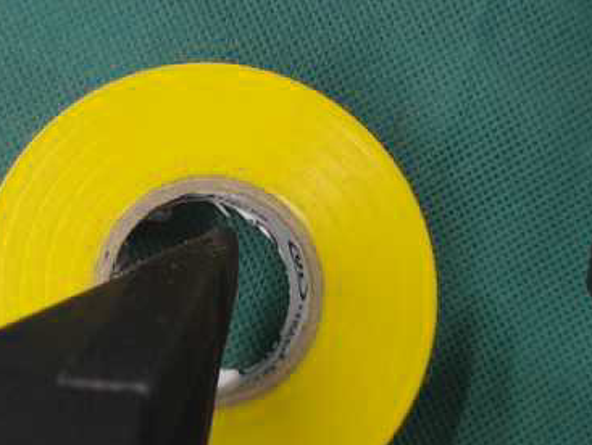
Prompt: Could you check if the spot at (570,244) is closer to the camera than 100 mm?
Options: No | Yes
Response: No

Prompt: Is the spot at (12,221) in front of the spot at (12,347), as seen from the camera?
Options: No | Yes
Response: No

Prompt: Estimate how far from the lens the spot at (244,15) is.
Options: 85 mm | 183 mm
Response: 183 mm

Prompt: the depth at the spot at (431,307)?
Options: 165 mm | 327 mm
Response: 165 mm

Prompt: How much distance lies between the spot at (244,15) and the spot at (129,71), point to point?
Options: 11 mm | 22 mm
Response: 22 mm

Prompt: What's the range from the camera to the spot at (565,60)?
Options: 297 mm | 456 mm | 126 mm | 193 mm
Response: 193 mm

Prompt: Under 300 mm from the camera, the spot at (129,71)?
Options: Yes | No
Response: Yes

